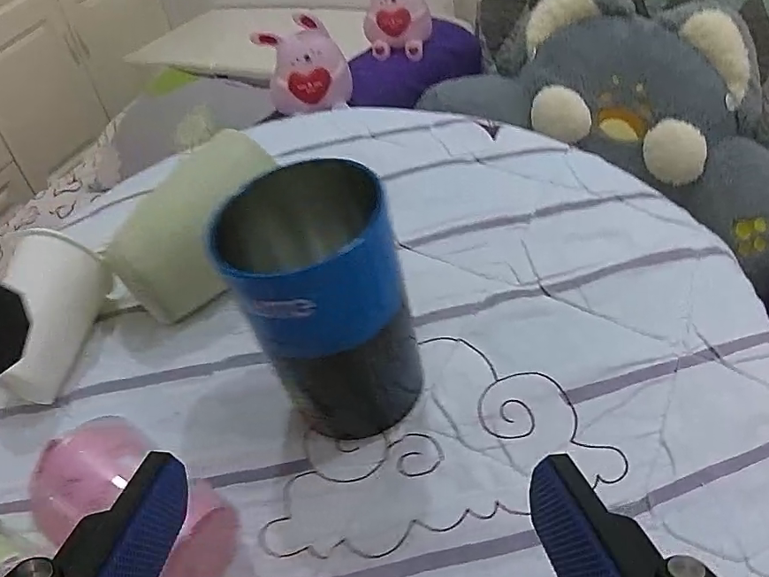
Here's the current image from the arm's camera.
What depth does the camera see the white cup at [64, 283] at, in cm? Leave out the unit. 28.3
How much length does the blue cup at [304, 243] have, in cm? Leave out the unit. 11.9
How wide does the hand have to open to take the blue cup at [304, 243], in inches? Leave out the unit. 2.2
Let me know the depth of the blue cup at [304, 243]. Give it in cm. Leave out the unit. 22.2
